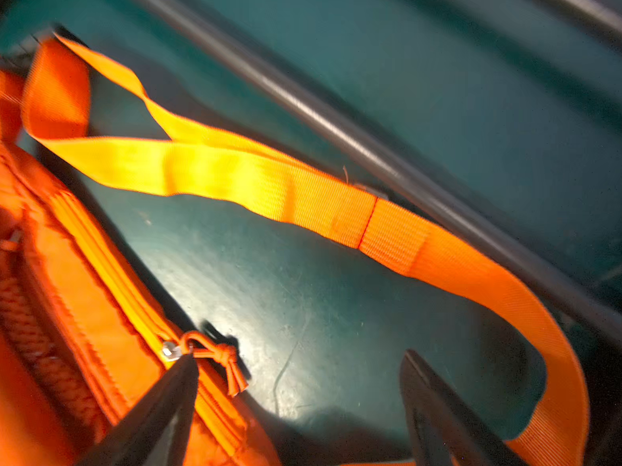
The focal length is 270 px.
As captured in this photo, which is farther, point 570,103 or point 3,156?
point 570,103

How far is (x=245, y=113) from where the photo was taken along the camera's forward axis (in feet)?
0.66

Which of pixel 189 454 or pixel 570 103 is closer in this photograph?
pixel 189 454

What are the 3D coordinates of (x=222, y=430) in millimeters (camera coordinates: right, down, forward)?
(-55, 113, 162)

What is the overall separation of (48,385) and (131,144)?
15.1 centimetres

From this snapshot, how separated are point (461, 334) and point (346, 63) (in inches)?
7.99

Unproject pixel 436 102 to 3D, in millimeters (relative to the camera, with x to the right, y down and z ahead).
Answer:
(93, -92, 206)

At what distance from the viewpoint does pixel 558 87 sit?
0.686 ft

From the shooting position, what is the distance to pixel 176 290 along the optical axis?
0.628ft

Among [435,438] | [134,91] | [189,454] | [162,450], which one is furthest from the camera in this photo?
[134,91]

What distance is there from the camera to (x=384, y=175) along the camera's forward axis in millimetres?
177

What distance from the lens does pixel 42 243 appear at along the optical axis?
16.8 centimetres

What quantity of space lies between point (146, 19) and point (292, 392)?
0.966 feet

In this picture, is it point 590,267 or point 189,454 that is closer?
point 189,454

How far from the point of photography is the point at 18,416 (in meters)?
0.14

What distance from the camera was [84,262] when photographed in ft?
0.56

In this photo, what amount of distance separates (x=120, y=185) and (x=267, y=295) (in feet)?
0.43

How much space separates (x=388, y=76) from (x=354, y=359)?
0.642 ft

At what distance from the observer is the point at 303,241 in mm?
198

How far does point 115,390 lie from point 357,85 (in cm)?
25.6

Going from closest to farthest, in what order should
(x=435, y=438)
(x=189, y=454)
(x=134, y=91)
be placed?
1. (x=435, y=438)
2. (x=189, y=454)
3. (x=134, y=91)

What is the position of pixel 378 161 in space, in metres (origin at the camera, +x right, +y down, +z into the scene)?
(0.043, -0.044, 0.176)

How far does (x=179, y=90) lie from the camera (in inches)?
7.89
